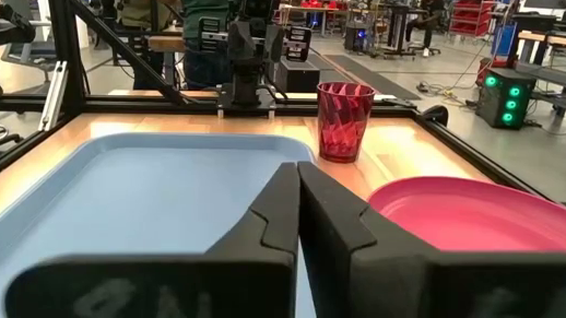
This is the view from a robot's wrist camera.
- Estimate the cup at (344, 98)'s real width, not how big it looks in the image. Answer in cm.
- about 7 cm
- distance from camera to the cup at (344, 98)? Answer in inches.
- about 21 in
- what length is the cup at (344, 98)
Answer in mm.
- about 130 mm
